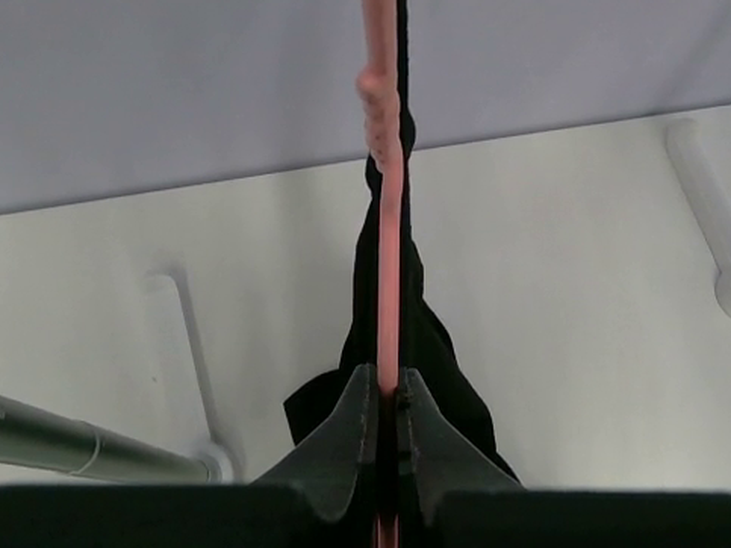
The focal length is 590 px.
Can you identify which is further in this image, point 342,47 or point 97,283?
point 97,283

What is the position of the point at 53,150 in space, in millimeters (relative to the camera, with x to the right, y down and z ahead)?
(-262, -104, 516)

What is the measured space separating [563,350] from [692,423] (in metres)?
0.13

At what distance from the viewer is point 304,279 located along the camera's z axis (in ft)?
1.84

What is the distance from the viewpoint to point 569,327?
53.9 cm

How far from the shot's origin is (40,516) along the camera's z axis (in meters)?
0.03

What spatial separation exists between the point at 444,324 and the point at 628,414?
0.18 meters

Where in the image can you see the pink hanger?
(385, 264)

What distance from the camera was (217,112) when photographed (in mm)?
508

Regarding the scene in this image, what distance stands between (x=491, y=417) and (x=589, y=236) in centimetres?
20.8

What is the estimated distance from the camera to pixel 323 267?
56.5cm

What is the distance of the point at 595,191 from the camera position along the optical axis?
59.0cm

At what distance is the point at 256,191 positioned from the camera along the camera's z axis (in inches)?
23.38

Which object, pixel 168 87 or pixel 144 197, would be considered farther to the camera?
pixel 144 197

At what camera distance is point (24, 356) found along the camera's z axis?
0.54 metres

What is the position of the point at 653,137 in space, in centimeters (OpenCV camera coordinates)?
(30.5, -14.5, 61.2)

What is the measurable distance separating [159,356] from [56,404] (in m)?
0.10

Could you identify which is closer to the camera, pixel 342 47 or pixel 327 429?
pixel 327 429
